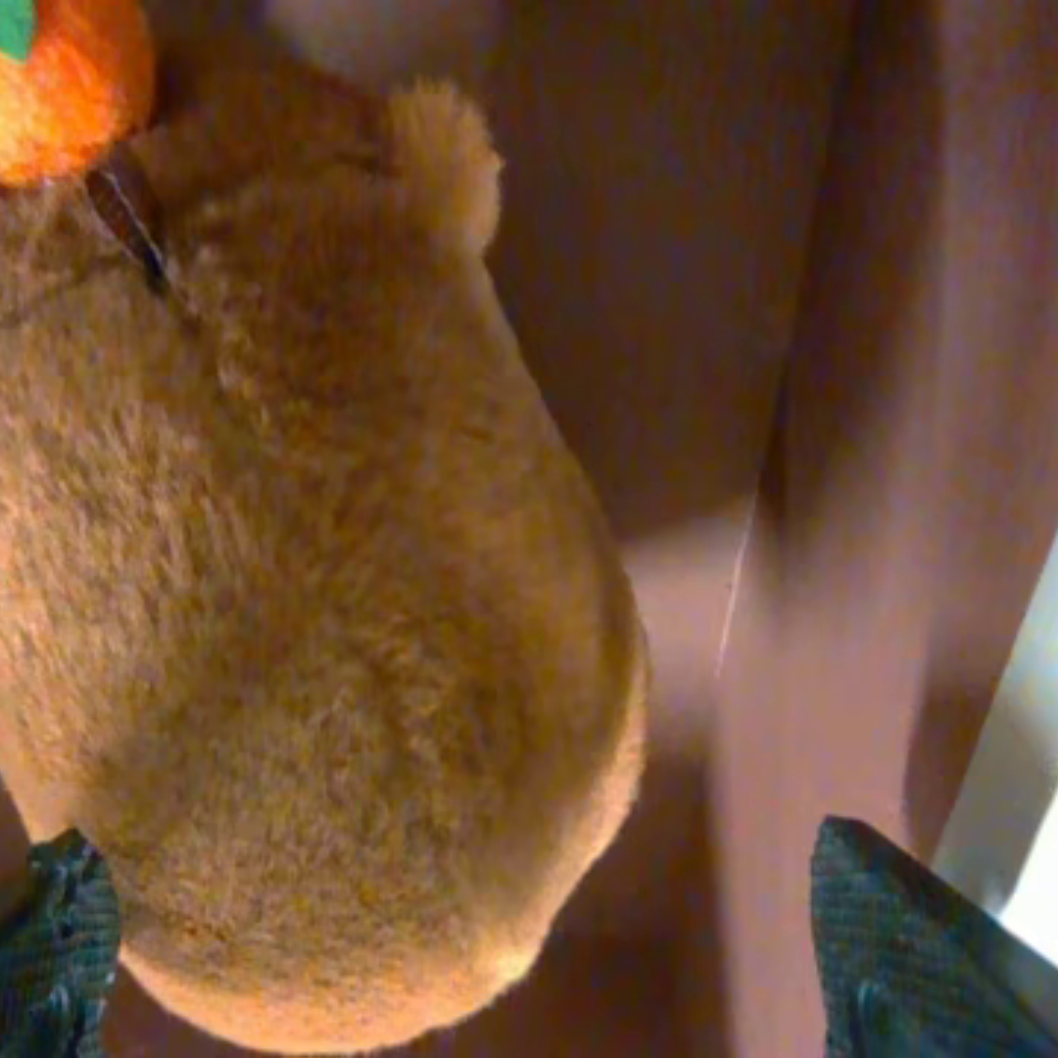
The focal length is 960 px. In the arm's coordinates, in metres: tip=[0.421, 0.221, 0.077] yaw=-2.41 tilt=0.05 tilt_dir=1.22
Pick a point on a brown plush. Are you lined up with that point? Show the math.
Brown plush: pixel (218, 471)
Going straight down, the gripper lands at: (439, 875)
Gap right in the image ≈ -0.021 m
Gap up in the image ≈ 0.039 m
Image right, in the arm's axes = (cos(yaw), sin(yaw)) = (cos(-2.41), sin(-2.41)) = (-0.744, -0.668)
Image up, in the arm's axes = (-sin(yaw), cos(yaw)) = (0.668, -0.744)
Move = gap right × image right + gap up × image up = -0.021 × (-0.744, -0.668) + 0.039 × (0.668, -0.744) = (0.042, -0.015) m
New position = tip + move = (0.421, 0.221) + (0.042, -0.015) = (0.463, 0.206) m
Length of the move = √(0.042² + (-0.015)²) = 0.045 m
Lined up (within 0.02 m)? 0.045 ≥ 0.02, so no
